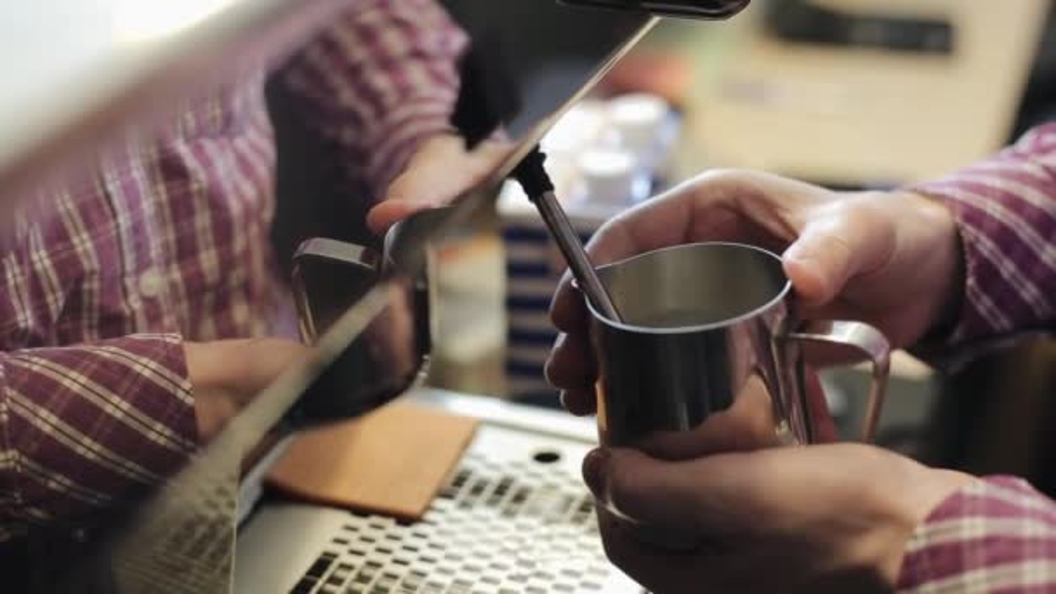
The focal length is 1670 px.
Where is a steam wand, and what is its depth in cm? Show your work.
Location: (563, 230)
Edges: (525, 157), (613, 320)
Size in the image = sqrt((613 - 525)^2 + (320 - 157)^2) = 185 px
Real size ≈ 7.5 cm
Distance = focal length * real size / size in the image = 1670 * 7.5 / 185 = 67.7 cm
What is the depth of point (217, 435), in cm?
54.1
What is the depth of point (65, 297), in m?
0.603
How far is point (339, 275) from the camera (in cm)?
57.2
